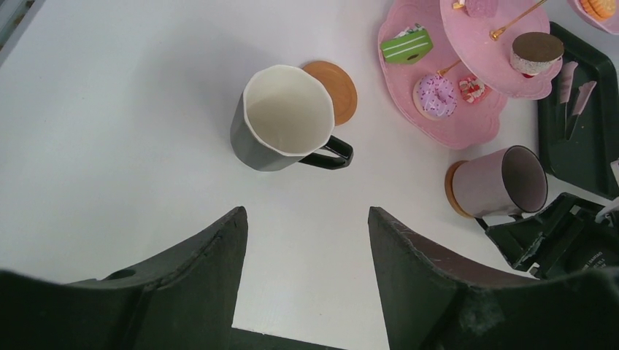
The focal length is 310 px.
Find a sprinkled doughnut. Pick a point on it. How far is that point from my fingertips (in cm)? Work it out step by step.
Where the fingertips would meet: pixel (307, 213), depth ≈ 14.9 cm
Sprinkled doughnut: pixel (435, 98), depth ≈ 44.5 cm
Ahead = object depth - fingertip depth = 44.5 - 14.9 = 29.6 cm
Right of the fingertips ≈ 17.9 cm
Down from the fingertips ≈ -12.8 cm
Straight-line distance = √(ahead² + right² + down²) = √(29.6² + 17.9² + (-12.8)²) = 36.9 cm
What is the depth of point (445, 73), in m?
0.51
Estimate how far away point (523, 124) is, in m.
0.57
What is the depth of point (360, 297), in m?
0.38
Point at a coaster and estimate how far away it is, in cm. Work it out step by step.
Position in the image: (329, 74)
Edges: (319, 61), (351, 116)
Size in pixels = √((351 - 319)² + (116 - 61)²) = 64 px
Actual size ≈ 8.5 cm
Distance = focal length × actual size / size in pixels = 310 × 8.5 / 64 = 41.2 cm
